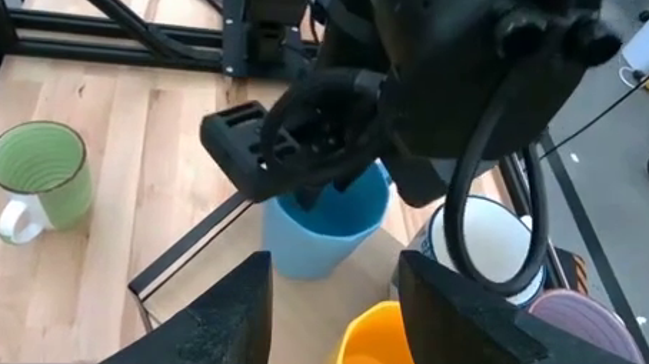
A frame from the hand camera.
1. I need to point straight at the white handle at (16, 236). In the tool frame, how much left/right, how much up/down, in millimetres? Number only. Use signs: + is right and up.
(-282, -145)
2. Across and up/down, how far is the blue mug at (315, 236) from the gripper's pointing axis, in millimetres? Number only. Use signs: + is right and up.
(2, -84)
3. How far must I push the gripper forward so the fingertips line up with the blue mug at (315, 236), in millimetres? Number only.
184
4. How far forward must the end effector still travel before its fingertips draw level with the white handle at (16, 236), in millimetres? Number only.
305
